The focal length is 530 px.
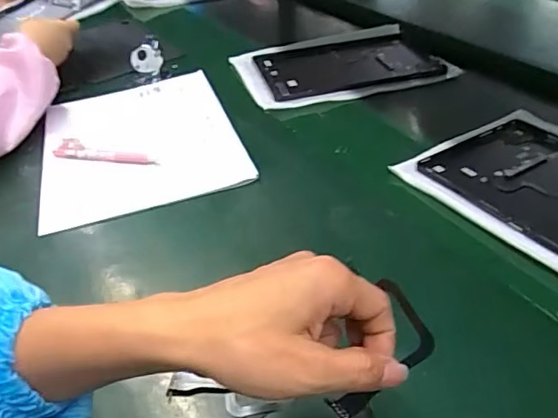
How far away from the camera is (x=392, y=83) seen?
0.727 m

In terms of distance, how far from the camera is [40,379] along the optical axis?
0.239 metres

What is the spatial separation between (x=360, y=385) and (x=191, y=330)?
8.3 cm

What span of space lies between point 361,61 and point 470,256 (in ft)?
1.460

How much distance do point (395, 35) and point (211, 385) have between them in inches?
28.43

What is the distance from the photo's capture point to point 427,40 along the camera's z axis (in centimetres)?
86.6

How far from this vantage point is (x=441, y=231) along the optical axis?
1.462 ft

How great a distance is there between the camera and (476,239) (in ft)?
1.455

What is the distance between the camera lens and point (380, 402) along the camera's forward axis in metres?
0.322

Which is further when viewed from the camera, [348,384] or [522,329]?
[522,329]

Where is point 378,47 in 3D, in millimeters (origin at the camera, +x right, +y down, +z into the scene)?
(159, -259, 846)

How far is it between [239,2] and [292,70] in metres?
0.544

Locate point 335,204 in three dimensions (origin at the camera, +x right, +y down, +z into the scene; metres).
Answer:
(0.054, -0.005, 0.501)

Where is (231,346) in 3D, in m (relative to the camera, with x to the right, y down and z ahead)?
(-0.021, 0.060, 0.230)

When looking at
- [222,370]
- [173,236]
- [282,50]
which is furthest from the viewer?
[282,50]

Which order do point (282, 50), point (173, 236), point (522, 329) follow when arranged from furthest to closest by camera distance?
1. point (282, 50)
2. point (173, 236)
3. point (522, 329)

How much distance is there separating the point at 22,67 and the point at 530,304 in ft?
1.991

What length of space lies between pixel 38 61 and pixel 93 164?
16.0 centimetres

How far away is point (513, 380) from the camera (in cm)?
33.3

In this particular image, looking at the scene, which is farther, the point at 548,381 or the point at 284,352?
the point at 548,381

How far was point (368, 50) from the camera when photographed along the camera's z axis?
833mm

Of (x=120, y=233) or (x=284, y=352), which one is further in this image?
(x=120, y=233)

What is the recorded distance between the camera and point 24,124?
25.20 inches
